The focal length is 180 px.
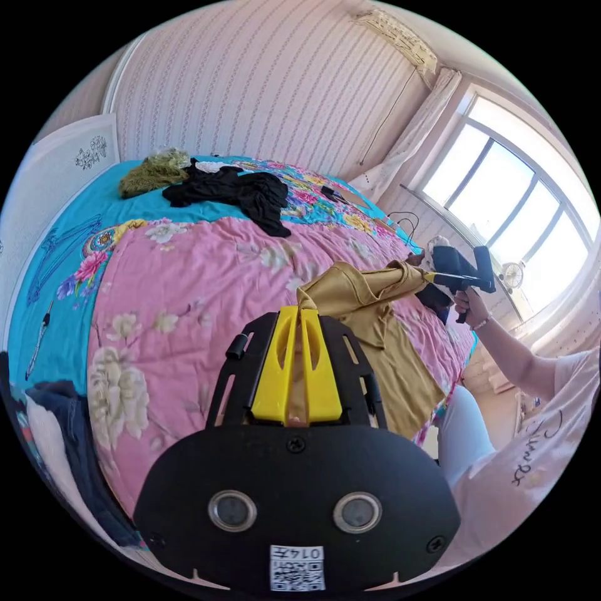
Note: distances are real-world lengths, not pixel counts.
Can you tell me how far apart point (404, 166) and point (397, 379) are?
2.617m

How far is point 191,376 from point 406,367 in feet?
1.932

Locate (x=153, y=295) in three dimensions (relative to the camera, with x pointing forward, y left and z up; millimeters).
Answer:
(334, 364, 26)

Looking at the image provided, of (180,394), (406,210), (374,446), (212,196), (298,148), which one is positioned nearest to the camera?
(374,446)

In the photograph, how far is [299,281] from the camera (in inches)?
21.83

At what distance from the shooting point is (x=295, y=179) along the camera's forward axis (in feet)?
4.003

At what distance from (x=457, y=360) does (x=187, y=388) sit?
40.91 inches

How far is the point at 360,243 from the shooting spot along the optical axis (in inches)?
33.13

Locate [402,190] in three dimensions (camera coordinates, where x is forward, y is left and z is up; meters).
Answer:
(1.831, -1.319, 1.537)

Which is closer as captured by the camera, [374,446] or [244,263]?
[374,446]

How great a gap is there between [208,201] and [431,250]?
1.105 m

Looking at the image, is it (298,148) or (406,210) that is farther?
(406,210)

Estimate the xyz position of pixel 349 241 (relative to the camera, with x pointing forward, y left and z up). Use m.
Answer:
(0.810, -0.226, 0.316)

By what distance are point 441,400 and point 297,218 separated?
986 millimetres

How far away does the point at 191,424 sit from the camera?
23.2 cm

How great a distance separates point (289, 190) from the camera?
3.374ft

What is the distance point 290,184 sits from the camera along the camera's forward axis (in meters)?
1.111

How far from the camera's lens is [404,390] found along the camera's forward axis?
1.428 ft

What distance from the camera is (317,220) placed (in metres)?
0.888

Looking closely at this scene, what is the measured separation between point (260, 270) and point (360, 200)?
5.160 feet

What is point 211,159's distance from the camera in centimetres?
107.4

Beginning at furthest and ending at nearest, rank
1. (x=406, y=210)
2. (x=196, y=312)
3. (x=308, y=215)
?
(x=406, y=210), (x=308, y=215), (x=196, y=312)

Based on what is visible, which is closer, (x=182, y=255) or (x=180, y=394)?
(x=180, y=394)
